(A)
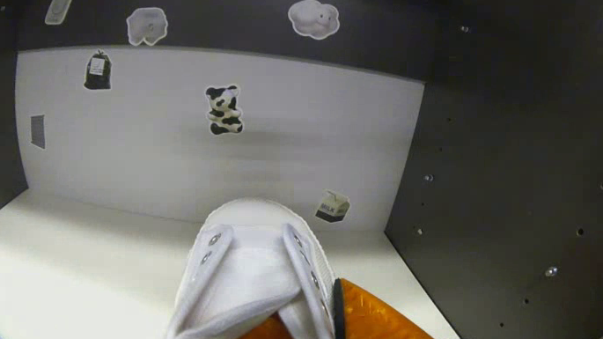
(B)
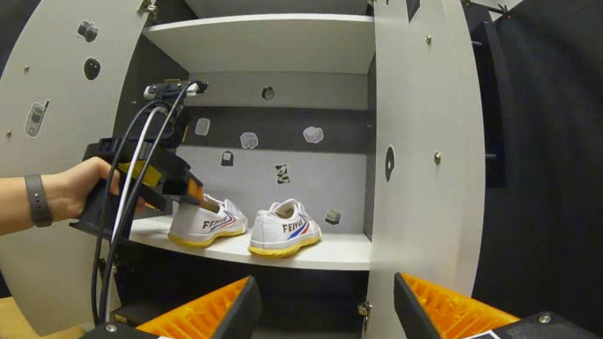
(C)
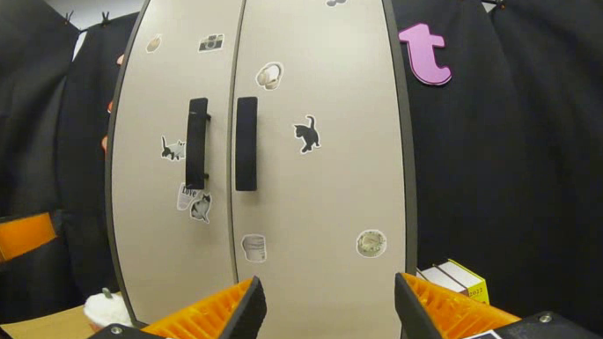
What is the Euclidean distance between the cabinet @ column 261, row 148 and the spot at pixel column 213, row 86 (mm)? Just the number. 147
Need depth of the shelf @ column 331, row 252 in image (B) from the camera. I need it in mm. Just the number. 473
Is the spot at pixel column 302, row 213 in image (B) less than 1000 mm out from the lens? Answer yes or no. Yes.
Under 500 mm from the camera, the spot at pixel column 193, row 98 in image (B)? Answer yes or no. No.
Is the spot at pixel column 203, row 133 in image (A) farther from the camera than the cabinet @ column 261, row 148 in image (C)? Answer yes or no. No.
